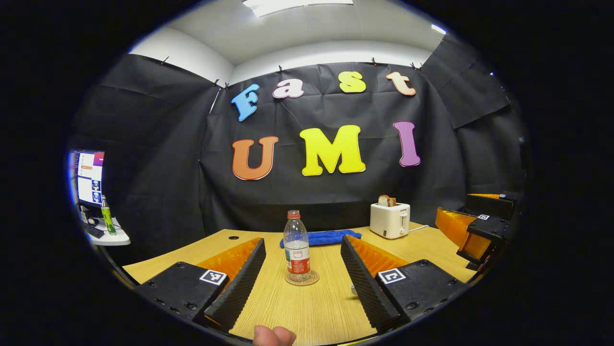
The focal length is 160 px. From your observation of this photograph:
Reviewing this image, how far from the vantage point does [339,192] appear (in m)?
0.726

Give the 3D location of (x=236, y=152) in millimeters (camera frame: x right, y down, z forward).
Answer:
(-413, -160, 835)

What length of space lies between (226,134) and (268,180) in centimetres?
48.8

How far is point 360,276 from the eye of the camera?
0.081 meters

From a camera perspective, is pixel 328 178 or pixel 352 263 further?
pixel 328 178

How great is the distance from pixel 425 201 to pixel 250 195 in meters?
0.975

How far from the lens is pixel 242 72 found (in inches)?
45.28

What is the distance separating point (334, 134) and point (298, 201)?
1.445 ft

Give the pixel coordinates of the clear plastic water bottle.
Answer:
(297, 247)

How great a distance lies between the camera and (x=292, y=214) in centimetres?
32.2

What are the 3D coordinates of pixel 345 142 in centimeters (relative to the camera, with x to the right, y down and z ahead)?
(20.7, -20.5, 77.1)

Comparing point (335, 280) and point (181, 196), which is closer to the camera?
point (335, 280)

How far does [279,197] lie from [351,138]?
50.9 centimetres

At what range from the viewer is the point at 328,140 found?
2.590 ft

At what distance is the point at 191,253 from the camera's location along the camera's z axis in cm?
35.6

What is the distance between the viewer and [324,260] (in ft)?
1.326

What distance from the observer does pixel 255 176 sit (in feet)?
2.579
